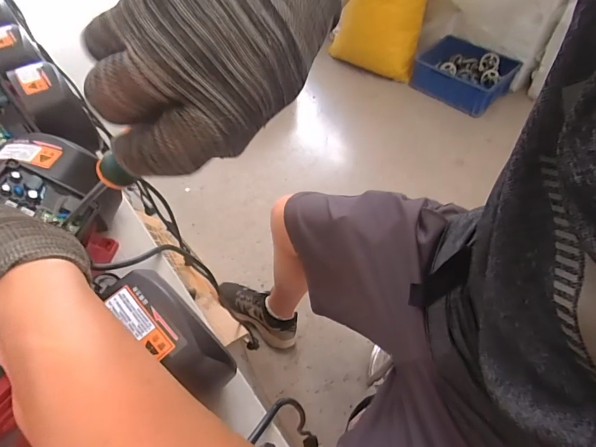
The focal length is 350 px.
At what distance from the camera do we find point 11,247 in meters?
0.22

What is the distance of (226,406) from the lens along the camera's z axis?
1.085 feet

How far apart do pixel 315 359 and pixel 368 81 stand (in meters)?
1.18

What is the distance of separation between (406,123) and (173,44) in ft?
4.89

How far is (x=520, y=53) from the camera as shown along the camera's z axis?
147.5cm

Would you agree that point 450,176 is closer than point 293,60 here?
No

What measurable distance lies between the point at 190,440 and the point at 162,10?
0.18 m

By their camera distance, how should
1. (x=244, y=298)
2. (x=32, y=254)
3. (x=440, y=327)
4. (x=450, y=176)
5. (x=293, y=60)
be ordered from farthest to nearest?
(x=450, y=176), (x=244, y=298), (x=440, y=327), (x=32, y=254), (x=293, y=60)

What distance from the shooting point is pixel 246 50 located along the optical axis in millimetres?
158

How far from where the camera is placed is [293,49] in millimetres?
177

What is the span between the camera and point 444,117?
4.994ft

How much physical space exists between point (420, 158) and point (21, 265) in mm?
1436

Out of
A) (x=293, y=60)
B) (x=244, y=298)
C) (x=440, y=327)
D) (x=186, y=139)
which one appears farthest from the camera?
(x=244, y=298)

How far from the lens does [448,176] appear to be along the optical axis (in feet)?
4.60

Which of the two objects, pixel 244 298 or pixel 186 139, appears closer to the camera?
pixel 186 139

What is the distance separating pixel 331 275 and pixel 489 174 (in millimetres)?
1053

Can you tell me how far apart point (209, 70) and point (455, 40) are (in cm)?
182.7

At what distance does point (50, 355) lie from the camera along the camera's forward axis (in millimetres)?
168

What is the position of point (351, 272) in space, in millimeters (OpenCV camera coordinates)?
(88, 81, 587)

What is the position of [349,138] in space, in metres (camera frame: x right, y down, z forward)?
(0.216, -0.354, 1.478)

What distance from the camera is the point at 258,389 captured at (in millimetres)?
1030

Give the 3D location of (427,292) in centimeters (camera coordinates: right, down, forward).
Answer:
(17.8, 9.5, 48.6)

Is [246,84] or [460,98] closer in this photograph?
[246,84]
